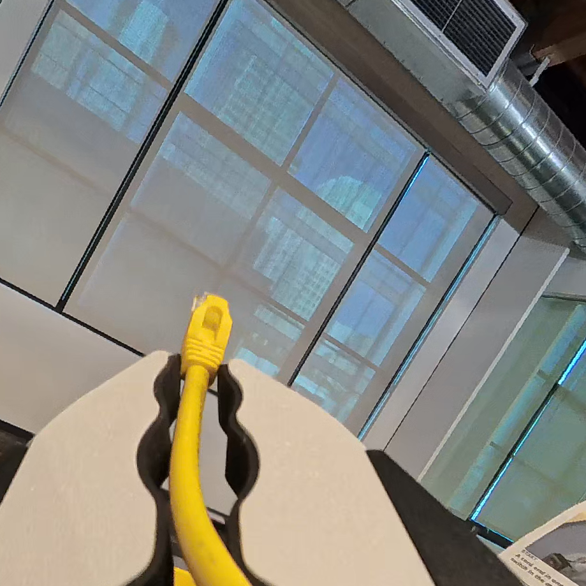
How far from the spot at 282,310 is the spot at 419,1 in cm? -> 168
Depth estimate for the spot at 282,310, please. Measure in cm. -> 341
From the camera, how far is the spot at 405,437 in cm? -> 369
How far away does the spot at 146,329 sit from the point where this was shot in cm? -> 302
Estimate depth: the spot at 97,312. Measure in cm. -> 288
